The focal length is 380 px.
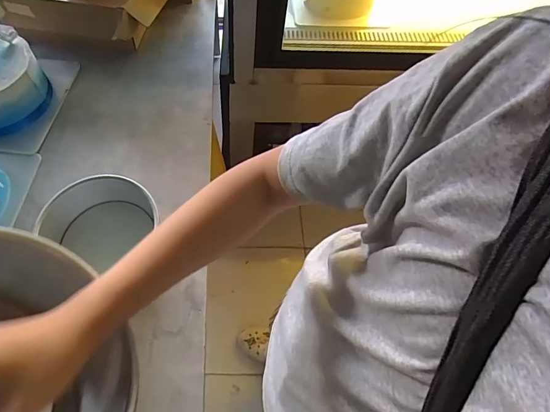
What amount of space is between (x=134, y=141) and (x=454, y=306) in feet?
2.160

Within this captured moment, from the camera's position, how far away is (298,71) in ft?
3.053

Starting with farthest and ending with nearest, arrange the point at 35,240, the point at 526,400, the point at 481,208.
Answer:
the point at 35,240 > the point at 481,208 > the point at 526,400

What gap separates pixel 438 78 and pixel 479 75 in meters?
0.020

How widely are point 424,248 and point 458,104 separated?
0.275ft

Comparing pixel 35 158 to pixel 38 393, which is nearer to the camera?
pixel 38 393

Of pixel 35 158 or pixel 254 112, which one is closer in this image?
pixel 35 158

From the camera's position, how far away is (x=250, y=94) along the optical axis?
100.2 centimetres

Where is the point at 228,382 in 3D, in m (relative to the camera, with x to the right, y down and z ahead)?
(-0.146, 0.522, 1.177)

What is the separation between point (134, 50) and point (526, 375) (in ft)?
2.873

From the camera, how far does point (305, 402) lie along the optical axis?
36.0 cm

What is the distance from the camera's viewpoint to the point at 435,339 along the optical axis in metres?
0.231

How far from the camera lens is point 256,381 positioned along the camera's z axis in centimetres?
119.1

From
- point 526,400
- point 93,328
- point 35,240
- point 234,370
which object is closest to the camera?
point 526,400

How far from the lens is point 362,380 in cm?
29.1

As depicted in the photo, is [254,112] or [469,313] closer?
[469,313]

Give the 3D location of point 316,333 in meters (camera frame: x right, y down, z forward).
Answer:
(0.034, 0.110, 0.350)

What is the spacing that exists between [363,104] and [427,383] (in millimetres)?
183

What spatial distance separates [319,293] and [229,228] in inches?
4.35

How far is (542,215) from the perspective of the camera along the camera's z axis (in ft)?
0.599

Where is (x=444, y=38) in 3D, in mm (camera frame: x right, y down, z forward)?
(423, -429, 973)

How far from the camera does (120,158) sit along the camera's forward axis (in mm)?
698

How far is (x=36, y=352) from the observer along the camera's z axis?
21.8 cm
